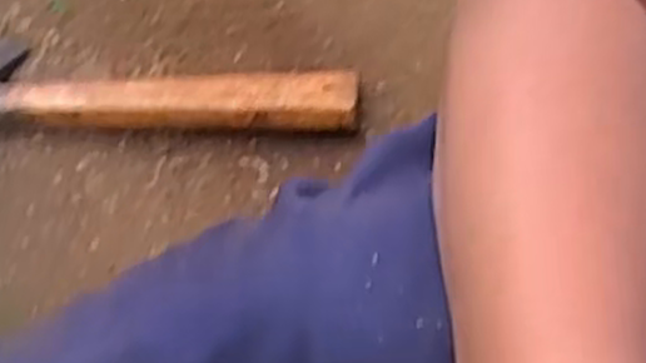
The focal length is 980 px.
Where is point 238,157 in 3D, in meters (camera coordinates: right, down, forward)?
(-0.064, -0.019, 0.738)

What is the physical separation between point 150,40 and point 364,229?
1.694 ft

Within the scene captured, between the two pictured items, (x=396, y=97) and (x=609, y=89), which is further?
(x=396, y=97)

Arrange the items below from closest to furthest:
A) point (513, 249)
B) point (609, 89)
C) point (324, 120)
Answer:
point (513, 249) < point (609, 89) < point (324, 120)

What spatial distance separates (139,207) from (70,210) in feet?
0.173

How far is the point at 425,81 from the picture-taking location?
0.717 metres

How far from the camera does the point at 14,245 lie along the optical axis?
28.39 inches

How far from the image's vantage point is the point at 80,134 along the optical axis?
740mm

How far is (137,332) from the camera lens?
14.98 inches

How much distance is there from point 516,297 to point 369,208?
0.076 m

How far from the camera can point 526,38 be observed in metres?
0.303

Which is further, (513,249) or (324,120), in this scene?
(324,120)

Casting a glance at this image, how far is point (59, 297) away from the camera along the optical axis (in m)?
0.706

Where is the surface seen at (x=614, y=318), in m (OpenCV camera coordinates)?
(0.070, 0.033, 0.240)

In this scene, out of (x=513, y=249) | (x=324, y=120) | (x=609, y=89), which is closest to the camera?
(x=513, y=249)

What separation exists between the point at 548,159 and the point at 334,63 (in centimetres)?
47.4

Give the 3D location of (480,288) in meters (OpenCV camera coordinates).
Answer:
(0.041, 0.028, 0.263)

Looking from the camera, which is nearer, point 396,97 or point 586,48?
point 586,48

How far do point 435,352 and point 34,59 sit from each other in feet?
1.851

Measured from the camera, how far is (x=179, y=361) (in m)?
0.355

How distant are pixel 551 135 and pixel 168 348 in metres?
0.163

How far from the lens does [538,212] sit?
267mm

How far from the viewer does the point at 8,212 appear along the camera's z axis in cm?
72.9
